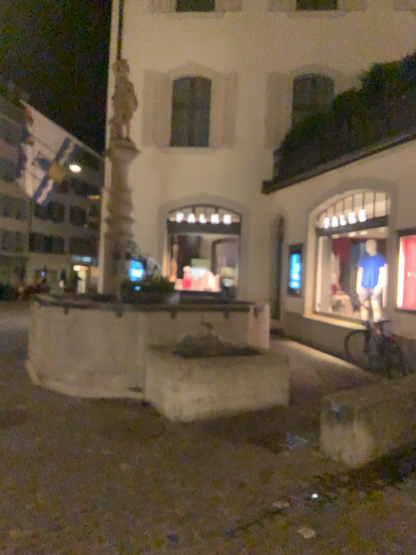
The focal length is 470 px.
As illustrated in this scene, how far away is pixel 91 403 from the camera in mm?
4926

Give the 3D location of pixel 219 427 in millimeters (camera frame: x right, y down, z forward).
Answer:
(113, 1508, 4547)

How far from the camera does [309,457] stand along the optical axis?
3.89 m

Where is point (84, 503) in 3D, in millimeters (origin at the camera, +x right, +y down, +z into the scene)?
(-814, 1536, 3113)

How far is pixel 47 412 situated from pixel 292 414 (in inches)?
98.0

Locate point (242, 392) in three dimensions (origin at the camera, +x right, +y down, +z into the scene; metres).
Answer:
(0.38, 1.29, 4.99)

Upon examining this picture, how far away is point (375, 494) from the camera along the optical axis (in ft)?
10.8

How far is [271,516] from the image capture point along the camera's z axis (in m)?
2.98

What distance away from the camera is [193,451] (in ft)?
13.1

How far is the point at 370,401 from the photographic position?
155 inches

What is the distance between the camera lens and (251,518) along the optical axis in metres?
2.96

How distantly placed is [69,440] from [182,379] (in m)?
1.23

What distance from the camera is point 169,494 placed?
128 inches

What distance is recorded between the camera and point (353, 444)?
3758 mm

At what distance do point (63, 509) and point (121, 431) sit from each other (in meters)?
1.30
